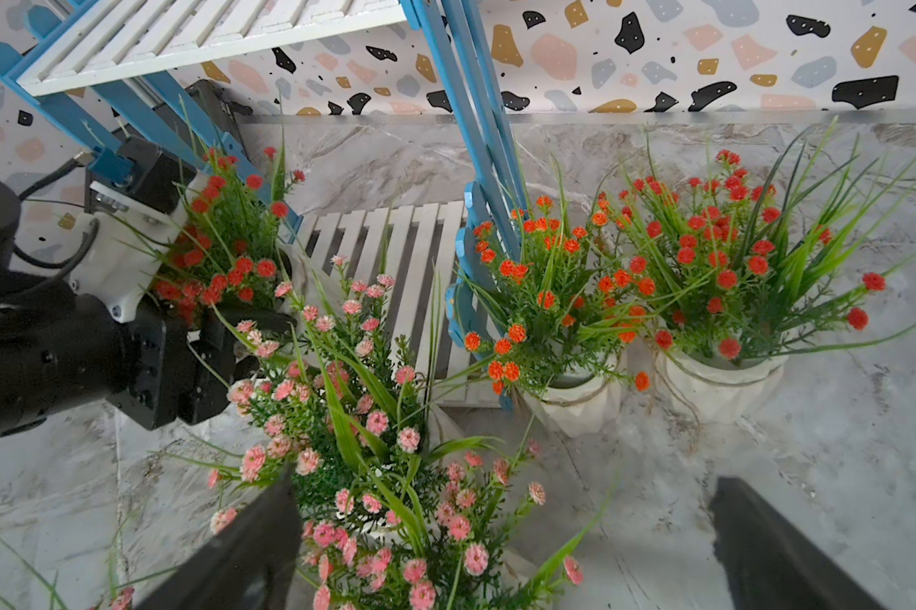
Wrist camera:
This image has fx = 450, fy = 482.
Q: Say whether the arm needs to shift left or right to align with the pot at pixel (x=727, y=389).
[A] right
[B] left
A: [A]
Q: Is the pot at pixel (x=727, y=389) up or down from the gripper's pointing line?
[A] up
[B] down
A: [B]
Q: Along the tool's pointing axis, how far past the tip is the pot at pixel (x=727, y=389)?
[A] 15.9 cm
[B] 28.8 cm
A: [A]
